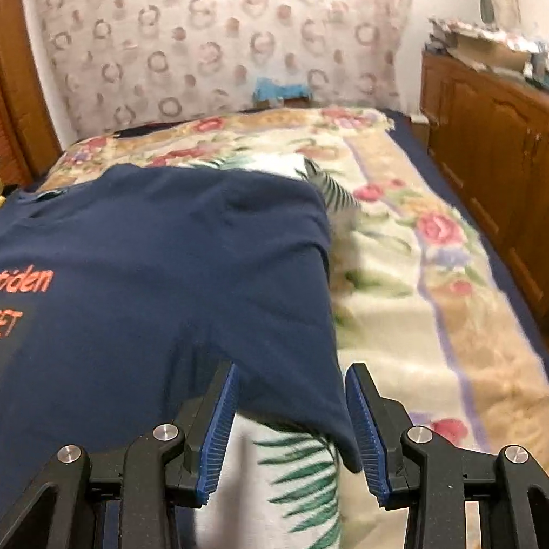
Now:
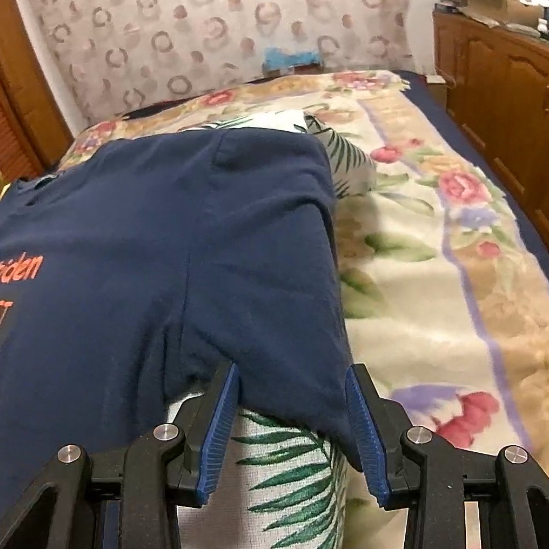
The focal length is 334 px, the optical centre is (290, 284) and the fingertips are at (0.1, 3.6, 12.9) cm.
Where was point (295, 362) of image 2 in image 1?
[311, 380]
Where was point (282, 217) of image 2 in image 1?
[290, 258]
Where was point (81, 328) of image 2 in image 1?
[102, 345]
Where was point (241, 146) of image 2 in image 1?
[253, 189]
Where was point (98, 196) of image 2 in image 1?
[108, 218]
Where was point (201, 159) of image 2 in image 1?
[215, 197]
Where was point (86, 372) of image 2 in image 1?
[110, 386]
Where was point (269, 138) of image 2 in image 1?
[277, 184]
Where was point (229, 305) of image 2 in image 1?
[250, 334]
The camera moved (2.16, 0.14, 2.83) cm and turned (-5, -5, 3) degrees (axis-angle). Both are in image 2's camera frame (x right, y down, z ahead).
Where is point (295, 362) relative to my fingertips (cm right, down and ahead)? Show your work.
Same point in image 1: (311, 380)
Lens distortion: small
Without the rotation = (311, 380) rotated by (5, 5, -3) degrees = (344, 348)
Shift in x = 344 - 295 = 49 px
Pixels from centre = 344 - 290 = 54 px
Depth = (focal length * move right - pixels from centre * move ahead) / shift = (334 * 2.16 - 54 * 2.83) / 49 = (721.44 - 152.82) / 49 = 568.62 / 49 = 11.6 cm
Right of the camera = (x - centre x) * depth / focal length = (295 - 290) * 11.6 / 334 = 0.2 cm
Down from the camera = (y - centre y) * depth / focal length = (362 - 284) * 11.6 / 334 = 2.7 cm
From the fingertips = (right, down, depth) - fingertips = (0.2, 2.7, 11.6) - (0.1, 3.6, 12.9) = (0.1, -0.9, -1.3) cm
If I closed now, would that point be between the fingertips? maybe
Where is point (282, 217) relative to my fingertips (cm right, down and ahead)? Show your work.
Same point in image 1: (290, 258)
Lens distortion: small
Without the rotation = (290, 258) rotated by (5, 5, -3) degrees = (317, 228)
Shift in x = 317 - 282 = 35 px
Pixels from centre = 317 - 290 = 27 px
Depth = (focal length * move right - pixels from centre * move ahead) / shift = (334 * 2.16 - 27 * 2.83) / 35 = (721.44 - 76.41) / 35 = 645.03 / 35 = 18.4 cm
Right of the camera = (x - centre x) * depth / focal length = (282 - 290) * 18.4 / 334 = -0.4 cm
Down from the camera = (y - centre y) * depth / focal length = (217 - 284) * 18.4 / 334 = -3.7 cm
From the fingertips = (right, down, depth) - fingertips = (-0.4, -3.7, 18.4) - (0.1, 3.6, 12.9) = (-0.5, -7.3, 5.5) cm
If I closed now, would that point be between the fingertips? no
